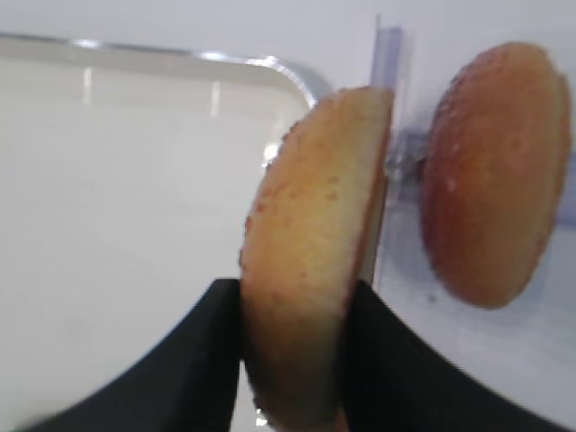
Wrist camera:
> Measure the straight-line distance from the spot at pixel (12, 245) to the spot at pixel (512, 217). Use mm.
approx. 263 mm
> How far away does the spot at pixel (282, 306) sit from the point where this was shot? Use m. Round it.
approx. 0.10 m
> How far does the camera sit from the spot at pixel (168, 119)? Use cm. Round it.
approx. 26 cm
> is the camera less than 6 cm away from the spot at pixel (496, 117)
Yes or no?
no
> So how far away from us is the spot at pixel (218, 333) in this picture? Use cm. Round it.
approx. 9 cm
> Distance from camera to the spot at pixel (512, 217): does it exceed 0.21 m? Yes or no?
no
